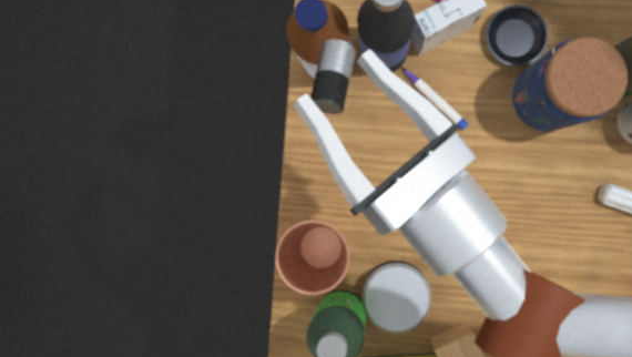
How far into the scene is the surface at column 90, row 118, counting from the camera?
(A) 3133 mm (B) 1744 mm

(B)

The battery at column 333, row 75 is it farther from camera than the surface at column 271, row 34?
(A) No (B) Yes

(A)

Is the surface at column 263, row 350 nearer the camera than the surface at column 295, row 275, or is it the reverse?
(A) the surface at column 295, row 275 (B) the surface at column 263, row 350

(A)

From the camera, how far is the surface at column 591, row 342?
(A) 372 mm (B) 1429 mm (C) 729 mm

(A)

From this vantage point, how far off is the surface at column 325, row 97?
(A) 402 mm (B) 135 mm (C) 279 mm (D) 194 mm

(A)

